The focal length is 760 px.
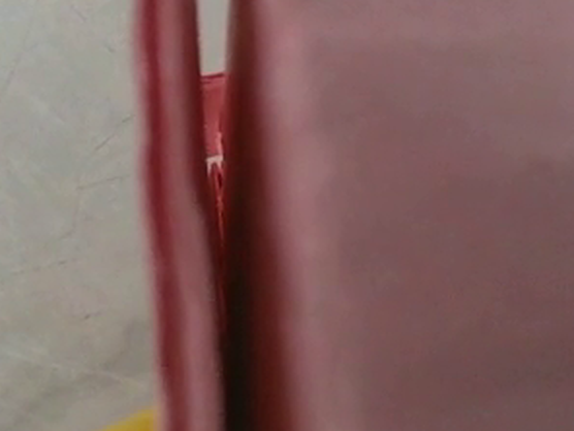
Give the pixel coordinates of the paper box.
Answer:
[538,185]

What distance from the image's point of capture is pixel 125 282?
14.4 cm

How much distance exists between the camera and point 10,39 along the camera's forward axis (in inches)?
5.86

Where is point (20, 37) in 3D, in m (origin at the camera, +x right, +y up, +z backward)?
(-0.054, 0.036, -0.149)

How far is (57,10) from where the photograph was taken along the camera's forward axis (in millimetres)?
151

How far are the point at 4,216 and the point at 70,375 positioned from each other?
0.106 feet

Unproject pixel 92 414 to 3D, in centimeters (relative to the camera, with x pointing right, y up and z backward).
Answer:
(-3.5, -3.6, -13.9)

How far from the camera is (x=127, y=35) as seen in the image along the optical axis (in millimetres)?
152

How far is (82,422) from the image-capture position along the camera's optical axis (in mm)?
138

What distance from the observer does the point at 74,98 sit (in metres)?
0.148

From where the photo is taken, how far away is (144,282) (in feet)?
0.472

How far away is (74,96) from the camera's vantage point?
14.9 centimetres
